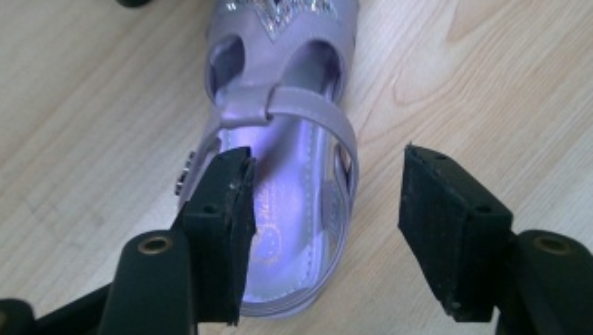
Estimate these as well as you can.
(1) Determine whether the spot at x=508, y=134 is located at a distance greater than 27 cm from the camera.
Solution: no
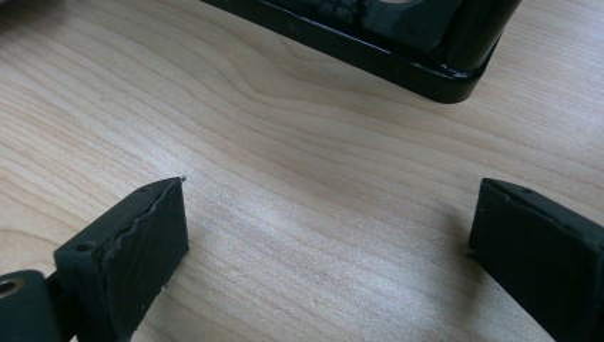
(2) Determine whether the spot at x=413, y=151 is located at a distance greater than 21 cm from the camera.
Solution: no
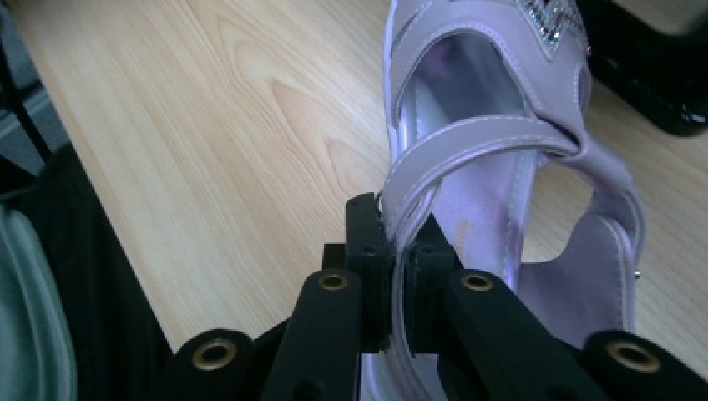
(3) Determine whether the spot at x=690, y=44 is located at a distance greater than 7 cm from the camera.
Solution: yes
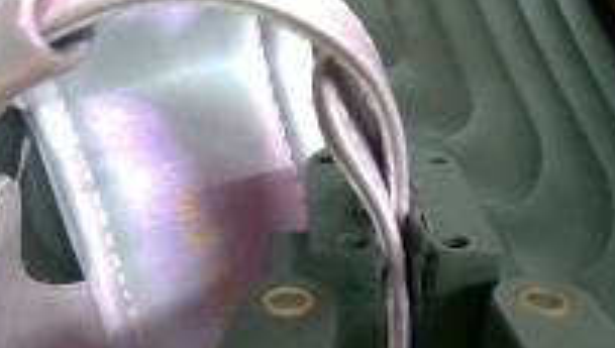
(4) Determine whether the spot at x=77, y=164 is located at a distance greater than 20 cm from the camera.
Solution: no
